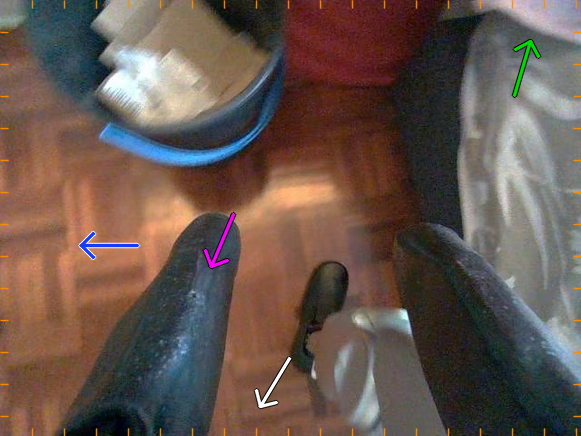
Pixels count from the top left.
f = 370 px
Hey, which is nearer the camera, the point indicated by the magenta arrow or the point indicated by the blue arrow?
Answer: The point indicated by the magenta arrow.
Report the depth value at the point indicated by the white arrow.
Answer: 618 mm.
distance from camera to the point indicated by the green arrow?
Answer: 384 mm.
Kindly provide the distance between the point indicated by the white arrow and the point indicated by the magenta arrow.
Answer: 630 mm.
